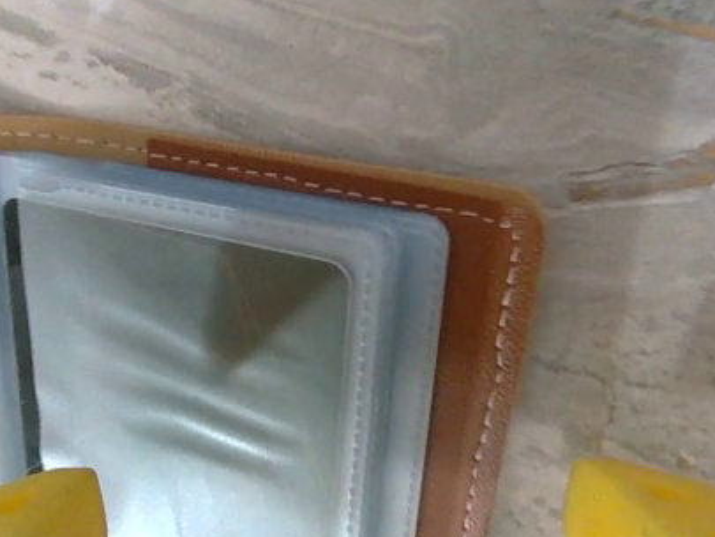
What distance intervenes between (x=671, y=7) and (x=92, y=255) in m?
0.083

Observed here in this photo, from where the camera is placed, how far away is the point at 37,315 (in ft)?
0.348

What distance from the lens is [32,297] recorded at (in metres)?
0.105

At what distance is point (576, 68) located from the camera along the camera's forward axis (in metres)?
0.085

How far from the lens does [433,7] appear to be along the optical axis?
0.283ft

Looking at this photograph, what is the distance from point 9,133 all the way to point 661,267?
99 millimetres

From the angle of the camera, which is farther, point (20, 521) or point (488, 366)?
point (488, 366)

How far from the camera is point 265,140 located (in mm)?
98

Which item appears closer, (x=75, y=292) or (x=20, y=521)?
(x=20, y=521)

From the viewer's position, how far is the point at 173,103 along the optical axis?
0.100 metres

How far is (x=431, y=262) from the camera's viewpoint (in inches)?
3.59

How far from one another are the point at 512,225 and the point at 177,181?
0.047 m

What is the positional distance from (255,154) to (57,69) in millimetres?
35

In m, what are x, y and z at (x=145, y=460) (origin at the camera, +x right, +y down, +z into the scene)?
(-0.035, 0.031, 0.112)

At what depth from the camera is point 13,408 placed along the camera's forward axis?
4.55 inches

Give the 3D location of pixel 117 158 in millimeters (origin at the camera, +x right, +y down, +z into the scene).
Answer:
(-37, -17, 103)

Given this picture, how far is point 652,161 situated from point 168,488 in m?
0.088

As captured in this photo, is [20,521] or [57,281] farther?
[57,281]

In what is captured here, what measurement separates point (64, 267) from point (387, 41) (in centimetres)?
5.8

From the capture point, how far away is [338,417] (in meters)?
0.100

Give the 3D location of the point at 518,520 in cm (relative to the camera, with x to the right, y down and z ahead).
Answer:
(2.5, 3.9, 11.1)
